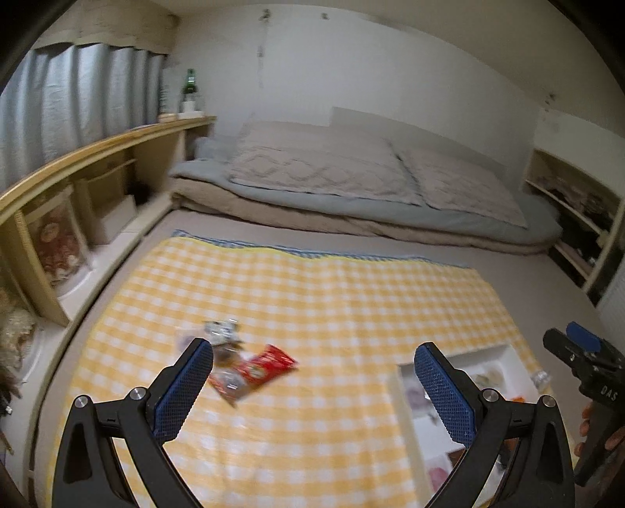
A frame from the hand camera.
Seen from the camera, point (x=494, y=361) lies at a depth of 16.4 inches.
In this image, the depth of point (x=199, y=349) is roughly 3.8 inches.
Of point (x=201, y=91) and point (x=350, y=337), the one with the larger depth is point (x=201, y=91).
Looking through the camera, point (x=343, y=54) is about 33.5 inches away.
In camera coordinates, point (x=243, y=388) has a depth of 12.8 inches.
